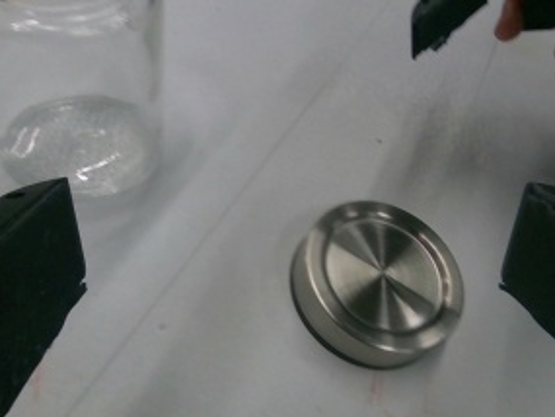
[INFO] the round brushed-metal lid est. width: 68 millimeters.
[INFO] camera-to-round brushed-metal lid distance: 176 millimeters.
